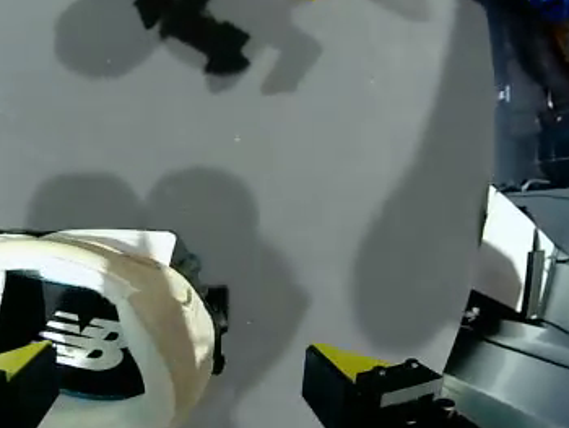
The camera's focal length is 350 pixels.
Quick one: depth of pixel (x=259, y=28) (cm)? Estimated at 22.6 cm.
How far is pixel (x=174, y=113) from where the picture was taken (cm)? Close to 20.2 cm.
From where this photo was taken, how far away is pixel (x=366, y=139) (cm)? 25.3 cm from the camera.
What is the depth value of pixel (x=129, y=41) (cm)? The camera is 19.2 cm from pixel (x=129, y=41).
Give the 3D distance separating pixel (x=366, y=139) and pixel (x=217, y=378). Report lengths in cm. I'd say 20.0 cm.
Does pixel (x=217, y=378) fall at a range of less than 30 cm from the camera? yes
